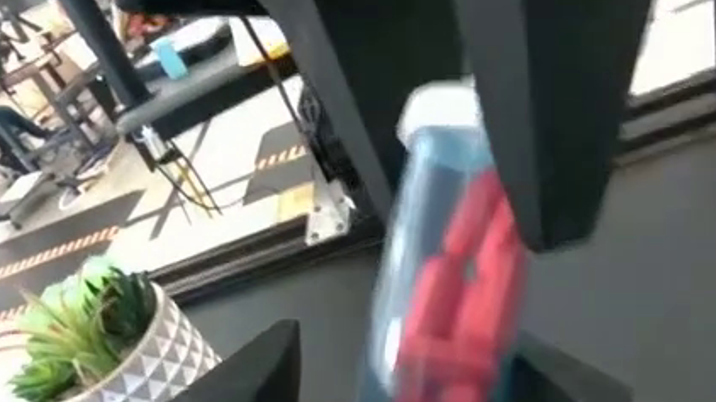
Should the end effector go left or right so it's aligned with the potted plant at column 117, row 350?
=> left
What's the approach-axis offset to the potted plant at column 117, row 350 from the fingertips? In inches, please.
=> 9.7
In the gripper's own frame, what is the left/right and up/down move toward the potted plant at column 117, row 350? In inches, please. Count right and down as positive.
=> (-6.7, 5.8)
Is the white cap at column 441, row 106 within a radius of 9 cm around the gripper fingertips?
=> Yes
